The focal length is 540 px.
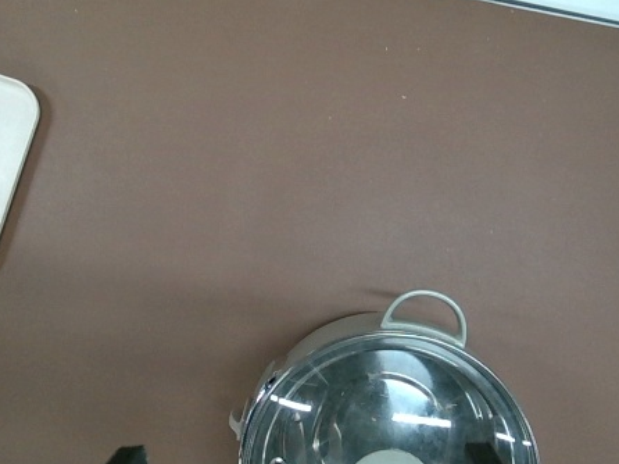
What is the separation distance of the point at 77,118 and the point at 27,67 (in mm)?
79

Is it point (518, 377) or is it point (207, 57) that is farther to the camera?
point (207, 57)

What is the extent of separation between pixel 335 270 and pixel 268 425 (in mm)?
182

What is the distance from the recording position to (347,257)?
0.566 meters

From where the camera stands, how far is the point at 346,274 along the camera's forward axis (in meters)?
0.565

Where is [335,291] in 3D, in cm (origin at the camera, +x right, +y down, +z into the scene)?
(2.7, 6.2, 56.4)

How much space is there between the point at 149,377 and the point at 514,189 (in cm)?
43.4

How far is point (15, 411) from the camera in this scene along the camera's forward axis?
0.581 metres

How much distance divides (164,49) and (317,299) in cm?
31.4

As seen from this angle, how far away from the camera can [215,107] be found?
1.925ft

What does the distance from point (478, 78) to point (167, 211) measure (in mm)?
360

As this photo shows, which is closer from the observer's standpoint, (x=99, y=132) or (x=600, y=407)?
(x=600, y=407)

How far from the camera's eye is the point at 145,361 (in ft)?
1.884

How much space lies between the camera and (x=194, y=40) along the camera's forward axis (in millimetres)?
594

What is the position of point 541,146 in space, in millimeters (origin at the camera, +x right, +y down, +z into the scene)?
(246, -90, 558)

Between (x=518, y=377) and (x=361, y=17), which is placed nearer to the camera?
(x=518, y=377)

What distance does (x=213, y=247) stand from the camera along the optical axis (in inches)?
22.71

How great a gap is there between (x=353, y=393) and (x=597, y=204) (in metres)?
0.323

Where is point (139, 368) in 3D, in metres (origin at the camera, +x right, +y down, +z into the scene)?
(-0.180, 0.146, 0.574)

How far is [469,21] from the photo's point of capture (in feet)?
1.882

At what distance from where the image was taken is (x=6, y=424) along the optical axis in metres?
0.580
